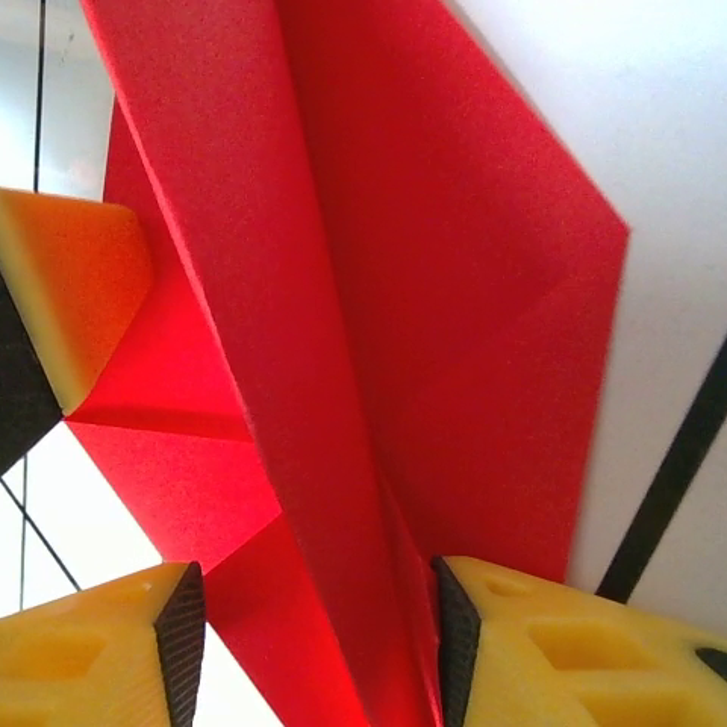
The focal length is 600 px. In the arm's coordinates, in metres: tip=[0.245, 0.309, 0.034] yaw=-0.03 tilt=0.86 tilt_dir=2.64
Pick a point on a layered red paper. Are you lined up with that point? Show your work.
Layered red paper: at (399, 193)
Where the gripper would land if lowered straight down: (364, 567)
Error right in the picture ≈ 0.003 m
Error up in the picture ≈ 0.062 m
Picture right, in the arm's axes = (cos(yaw), sin(yaw)) = (cos(-0.03), sin(-0.03)) = (1.000, -0.030)
Picture up, in the arm's axes = (-sin(yaw), cos(yaw)) = (0.030, 1.000)
Move = error right × picture right + error up × picture up = 0.003 × (1.000, -0.030) + 0.062 × (0.030, 1.000) = (0.005, 0.062) m
New position = tip + move = (0.245, 0.309) + (0.005, 0.062) = (0.250, 0.371) m
Length of the move = √(0.005² + 0.062²) = 0.062 m
Lined up (within 0.02 m)? 0.062 ≥ 0.02, so no
